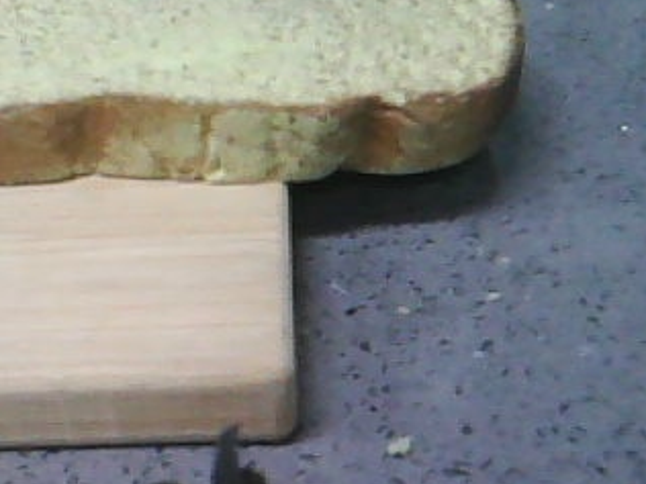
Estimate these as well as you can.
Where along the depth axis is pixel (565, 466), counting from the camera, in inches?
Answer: Depth: 7.1 in.
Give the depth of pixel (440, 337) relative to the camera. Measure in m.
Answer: Pixel (440, 337) sits about 0.208 m away.
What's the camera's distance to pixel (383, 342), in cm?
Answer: About 20.7 cm.
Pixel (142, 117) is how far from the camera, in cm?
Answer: It's 22.1 cm away.
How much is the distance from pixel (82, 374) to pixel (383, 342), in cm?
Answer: It comes to 6.3 cm.
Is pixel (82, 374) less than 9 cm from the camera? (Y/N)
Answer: N.
